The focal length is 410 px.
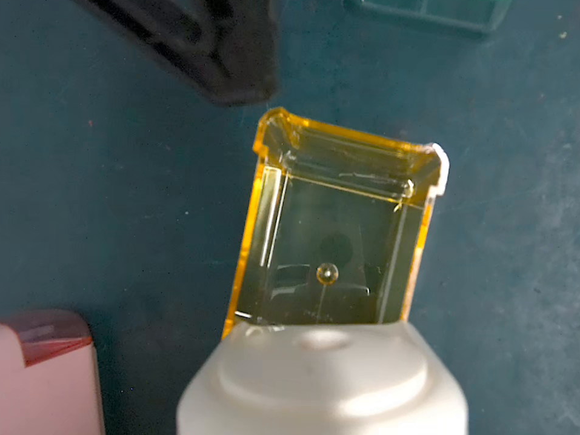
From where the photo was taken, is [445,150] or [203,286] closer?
[445,150]

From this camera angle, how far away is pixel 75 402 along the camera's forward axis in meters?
0.145

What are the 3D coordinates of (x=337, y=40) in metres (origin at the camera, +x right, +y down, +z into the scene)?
(0.016, -0.053, 0.136)

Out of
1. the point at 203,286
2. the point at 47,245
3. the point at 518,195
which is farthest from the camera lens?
the point at 47,245

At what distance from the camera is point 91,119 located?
0.545 ft

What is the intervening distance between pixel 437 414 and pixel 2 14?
0.689 feet

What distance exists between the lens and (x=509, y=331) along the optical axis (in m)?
0.114

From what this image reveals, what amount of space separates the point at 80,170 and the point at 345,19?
0.364 ft

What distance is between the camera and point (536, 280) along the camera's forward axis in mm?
113

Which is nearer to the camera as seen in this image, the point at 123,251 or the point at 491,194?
the point at 491,194

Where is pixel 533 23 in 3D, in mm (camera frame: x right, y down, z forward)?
(72, -53, 116)

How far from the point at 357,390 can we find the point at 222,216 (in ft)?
0.307

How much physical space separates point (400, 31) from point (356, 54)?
15 millimetres

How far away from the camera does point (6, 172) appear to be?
17.9cm

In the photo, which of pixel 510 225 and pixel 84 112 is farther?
pixel 84 112

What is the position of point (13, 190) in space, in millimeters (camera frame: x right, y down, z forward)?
(-109, -9, 177)

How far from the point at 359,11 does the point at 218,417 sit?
12.0 centimetres

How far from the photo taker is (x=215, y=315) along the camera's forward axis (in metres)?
0.146

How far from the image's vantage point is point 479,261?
0.388ft

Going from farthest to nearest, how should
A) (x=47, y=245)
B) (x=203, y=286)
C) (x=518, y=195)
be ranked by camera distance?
(x=47, y=245), (x=203, y=286), (x=518, y=195)

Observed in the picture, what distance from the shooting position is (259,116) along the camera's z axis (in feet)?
0.472

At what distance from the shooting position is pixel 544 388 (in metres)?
0.110
